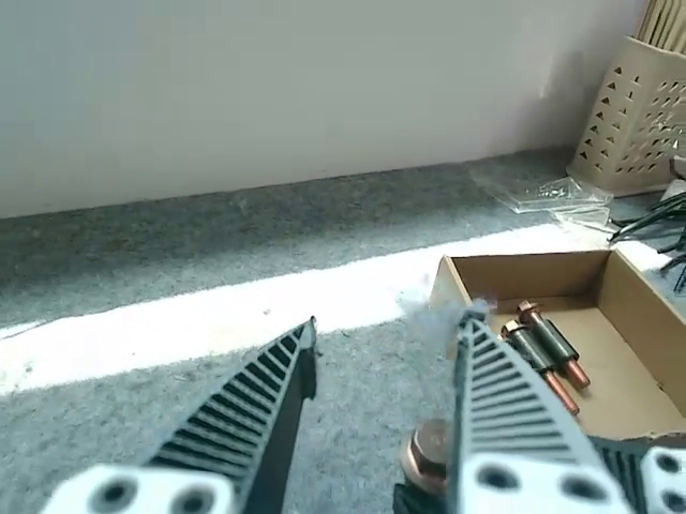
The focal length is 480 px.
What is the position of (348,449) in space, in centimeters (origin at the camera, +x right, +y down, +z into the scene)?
(0.4, 11.5, 28.9)

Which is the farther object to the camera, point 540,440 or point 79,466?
point 79,466

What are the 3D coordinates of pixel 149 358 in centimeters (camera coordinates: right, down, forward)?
(-13.0, 6.9, 32.6)

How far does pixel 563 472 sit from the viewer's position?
73 millimetres

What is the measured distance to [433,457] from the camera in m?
0.129

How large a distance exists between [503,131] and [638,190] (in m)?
0.170

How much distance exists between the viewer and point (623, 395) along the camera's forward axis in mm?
337

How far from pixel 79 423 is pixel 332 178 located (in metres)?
0.337

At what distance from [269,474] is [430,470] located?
0.186ft

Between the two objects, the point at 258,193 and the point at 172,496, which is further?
the point at 258,193

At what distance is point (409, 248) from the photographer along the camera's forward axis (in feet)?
1.460

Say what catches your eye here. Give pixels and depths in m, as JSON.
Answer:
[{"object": "perforated holder", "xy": [638, 107], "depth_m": 0.497}]

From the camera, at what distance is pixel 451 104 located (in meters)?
0.531

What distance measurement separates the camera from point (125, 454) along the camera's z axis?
27.4 centimetres

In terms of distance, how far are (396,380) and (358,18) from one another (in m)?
0.317

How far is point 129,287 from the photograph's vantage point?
375 millimetres

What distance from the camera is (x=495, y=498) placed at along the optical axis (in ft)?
0.225
